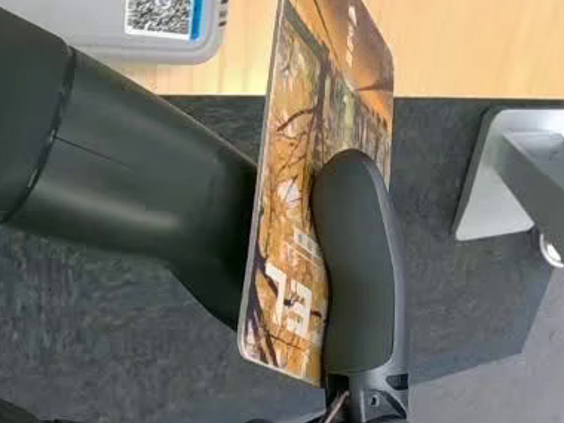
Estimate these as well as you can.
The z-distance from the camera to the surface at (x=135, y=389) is 54.2 in.
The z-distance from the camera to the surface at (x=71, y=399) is 50.6 in.
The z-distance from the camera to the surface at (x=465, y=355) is 72.1 in.
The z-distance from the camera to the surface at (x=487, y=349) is 73.8 in.
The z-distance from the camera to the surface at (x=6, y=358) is 45.7 in.
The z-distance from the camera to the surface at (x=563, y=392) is 88.4 in.
